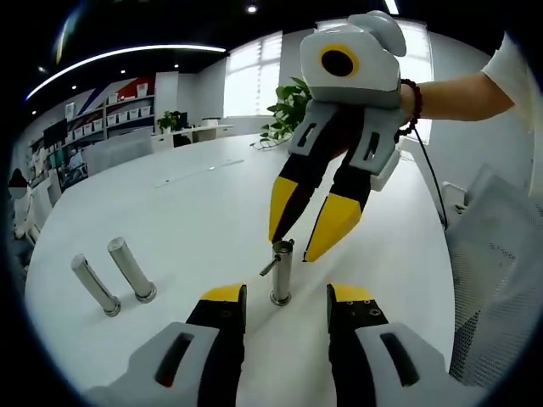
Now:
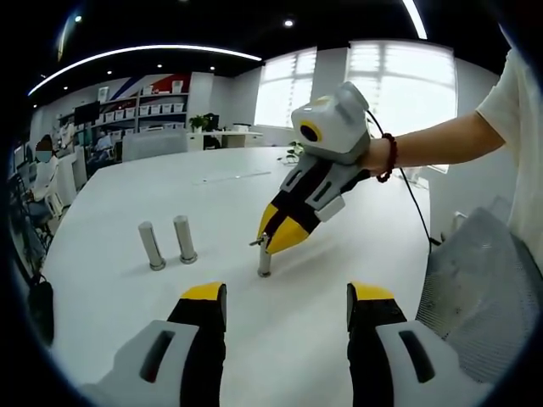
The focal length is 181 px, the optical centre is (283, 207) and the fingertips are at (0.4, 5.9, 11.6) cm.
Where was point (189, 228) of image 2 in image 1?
[132, 255]
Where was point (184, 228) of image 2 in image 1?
[124, 256]
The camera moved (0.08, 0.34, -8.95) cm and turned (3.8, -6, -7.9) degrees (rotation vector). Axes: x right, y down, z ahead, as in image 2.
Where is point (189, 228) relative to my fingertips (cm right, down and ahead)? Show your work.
In image 1: (132, 255)
Lens distortion: too large to triangulate
Depth ≈ 21.0 cm
Right of the camera ≈ -12.2 cm
Down from the camera ≈ 2.8 cm
From the fingertips = (right, down, depth) - fingertips = (-12.2, 2.8, 21.0) - (0.4, 5.9, 11.6) = (-12.6, -3.1, 9.4) cm
Between the fingers? no
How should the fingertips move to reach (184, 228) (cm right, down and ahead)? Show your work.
In image 1: (124, 256)
Lens distortion: too large to triangulate
Depth ≈ 19.7 cm
Right of the camera ≈ -12.2 cm
Down from the camera ≈ 2.6 cm
From the fingertips = (right, down, depth) - fingertips = (-12.2, 2.6, 19.7) - (0.4, 5.9, 11.6) = (-12.6, -3.3, 8.1) cm
Between the fingers? no
